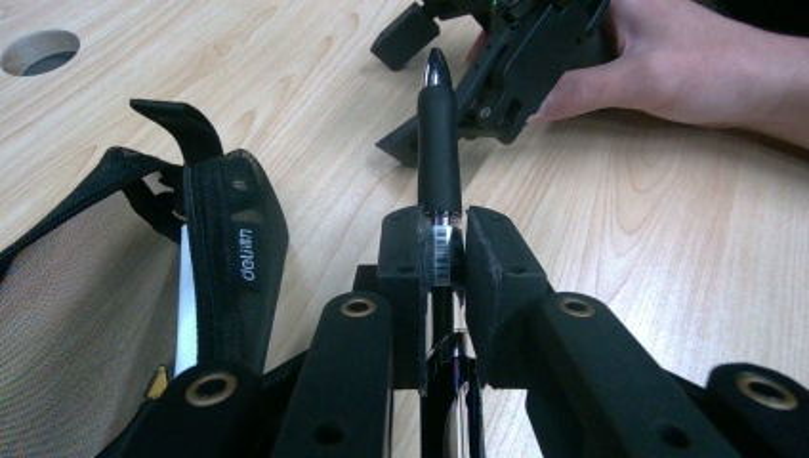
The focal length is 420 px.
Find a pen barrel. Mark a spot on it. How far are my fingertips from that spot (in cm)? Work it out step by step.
Where the fingertips would meet: at (439, 256), depth ~ 11.4 cm
Pen barrel: at (439, 168), depth ~ 11.0 cm
Ahead = object depth - fingertip depth = 11.0 - 11.4 = -0.4 cm
Right of the fingertips ~ 0.0 cm
Down from the fingertips ~ -2.4 cm
Total distance = sqrt(ahead**2 + right**2 + down**2) = sqrt((-0.4)**2 + 0.0**2 + (-2.4)**2) = 2.4 cm
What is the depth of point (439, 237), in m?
0.10
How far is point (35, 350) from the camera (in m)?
0.18
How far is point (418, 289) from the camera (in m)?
0.08
